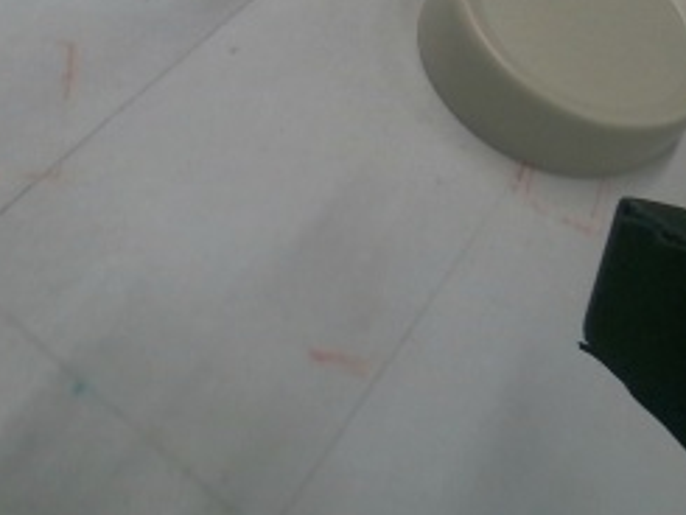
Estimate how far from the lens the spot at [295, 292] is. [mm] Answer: 146 millimetres.
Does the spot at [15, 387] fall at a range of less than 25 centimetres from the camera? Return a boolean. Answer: True
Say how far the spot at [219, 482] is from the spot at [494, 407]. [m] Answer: 0.066 metres.
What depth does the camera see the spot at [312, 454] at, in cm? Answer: 13.1 centimetres.
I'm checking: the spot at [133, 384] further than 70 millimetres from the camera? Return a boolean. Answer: True
